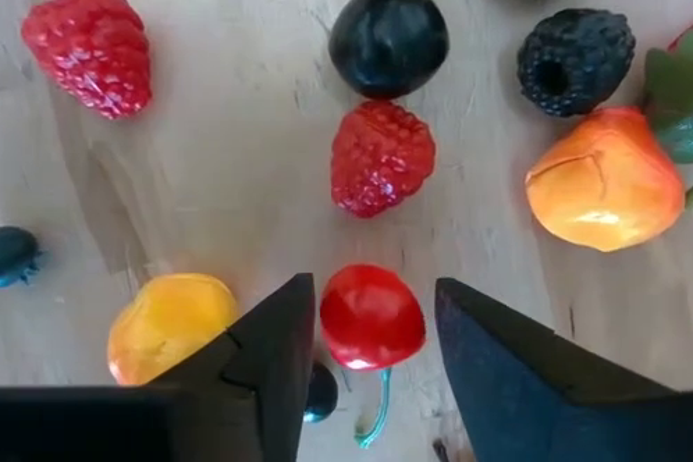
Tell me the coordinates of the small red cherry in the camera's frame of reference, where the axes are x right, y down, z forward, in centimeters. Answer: (0.8, 2.2, 9.8)
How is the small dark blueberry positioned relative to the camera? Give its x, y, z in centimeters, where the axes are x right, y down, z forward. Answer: (-7.7, 0.9, 10.4)
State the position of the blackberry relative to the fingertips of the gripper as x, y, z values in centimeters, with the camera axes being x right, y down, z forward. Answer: (4.1, -5.2, -1.5)
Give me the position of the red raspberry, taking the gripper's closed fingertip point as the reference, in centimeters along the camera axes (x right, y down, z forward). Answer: (0.0, -3.1, -1.4)
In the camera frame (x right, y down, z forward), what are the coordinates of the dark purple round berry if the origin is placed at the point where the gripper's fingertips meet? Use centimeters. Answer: (0.1, -5.5, -1.8)
